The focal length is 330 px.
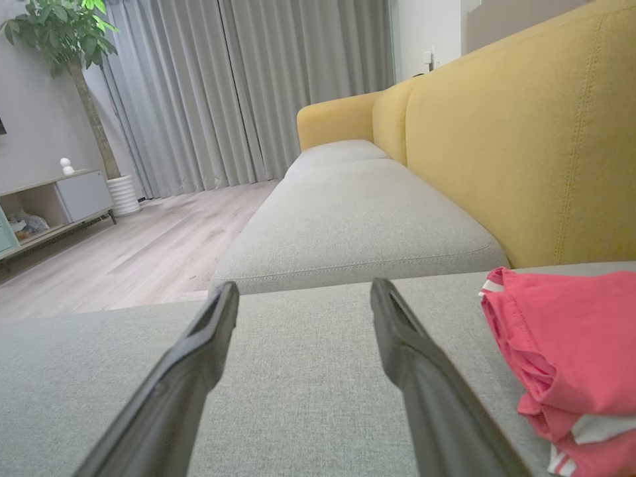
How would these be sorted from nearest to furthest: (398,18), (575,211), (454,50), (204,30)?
(575,211)
(454,50)
(398,18)
(204,30)

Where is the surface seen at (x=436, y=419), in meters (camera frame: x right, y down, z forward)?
(0.024, 0.036, 0.063)

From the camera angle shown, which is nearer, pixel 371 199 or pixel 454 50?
pixel 371 199

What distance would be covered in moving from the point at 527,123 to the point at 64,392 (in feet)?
2.303

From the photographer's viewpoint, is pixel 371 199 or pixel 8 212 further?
pixel 8 212

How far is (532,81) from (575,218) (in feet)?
0.714

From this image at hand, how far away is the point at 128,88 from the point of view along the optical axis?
3.462 metres

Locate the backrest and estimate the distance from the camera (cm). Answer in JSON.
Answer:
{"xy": [537, 133], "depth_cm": 51.3}

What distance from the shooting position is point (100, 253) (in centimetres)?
206.4

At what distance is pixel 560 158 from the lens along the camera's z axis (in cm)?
48.1

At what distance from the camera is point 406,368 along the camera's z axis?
0.078 metres

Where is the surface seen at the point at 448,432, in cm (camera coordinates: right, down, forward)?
(2.5, 3.7, 6.0)

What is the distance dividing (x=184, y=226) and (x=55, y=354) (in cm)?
213.6

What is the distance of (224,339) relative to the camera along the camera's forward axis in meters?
0.088

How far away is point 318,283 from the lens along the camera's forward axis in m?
0.572

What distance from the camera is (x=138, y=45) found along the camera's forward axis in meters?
3.329

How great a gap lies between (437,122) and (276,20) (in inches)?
115.20

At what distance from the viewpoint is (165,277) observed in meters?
1.522

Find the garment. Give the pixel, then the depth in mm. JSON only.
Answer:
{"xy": [610, 345], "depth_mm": 187}
